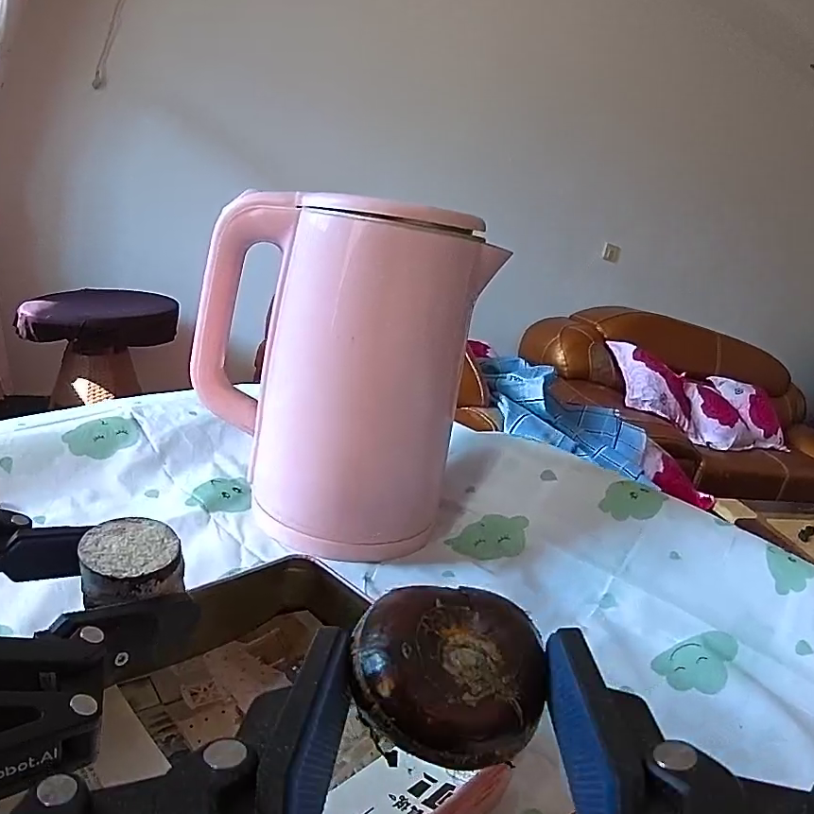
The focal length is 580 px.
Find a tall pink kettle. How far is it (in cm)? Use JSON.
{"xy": [377, 292], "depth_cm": 31.5}
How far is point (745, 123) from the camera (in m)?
2.575
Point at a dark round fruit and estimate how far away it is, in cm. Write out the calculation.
Position in the image: (450, 667)
Endpoints: (351, 673), (546, 683)
Apparent span = sqrt((546 - 351)**2 + (683 - 673)**2) = 195 px
Real span ~ 3.8 cm
Distance = focal length * real span / apparent span = 580 * 3.8 / 195 = 11.3 cm
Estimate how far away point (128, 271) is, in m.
1.979
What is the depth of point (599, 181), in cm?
249.9
